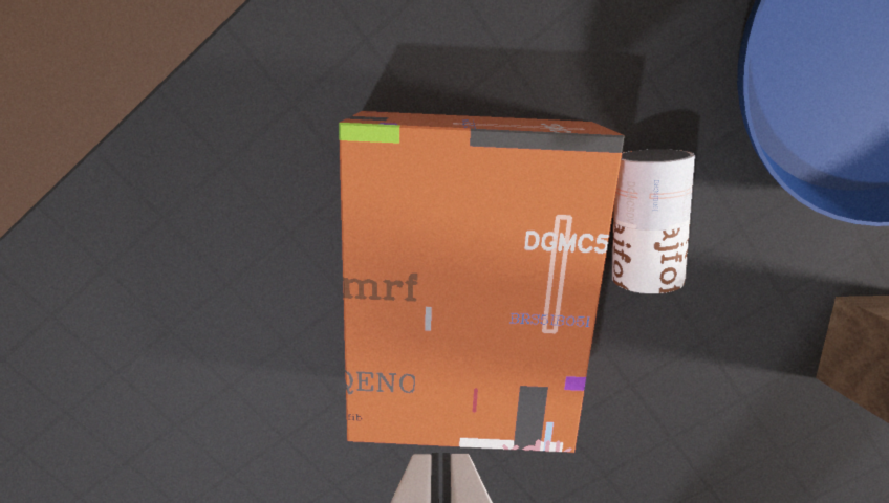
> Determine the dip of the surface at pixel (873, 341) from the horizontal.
~76°
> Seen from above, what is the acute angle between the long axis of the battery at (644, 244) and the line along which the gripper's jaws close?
~85°
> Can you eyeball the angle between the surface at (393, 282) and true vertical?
~90°
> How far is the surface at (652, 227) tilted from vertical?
~73°
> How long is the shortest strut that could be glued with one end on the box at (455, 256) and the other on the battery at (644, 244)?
~0.009 m
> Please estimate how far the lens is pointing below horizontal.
~70°
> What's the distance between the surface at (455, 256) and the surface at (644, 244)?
~0.087 m
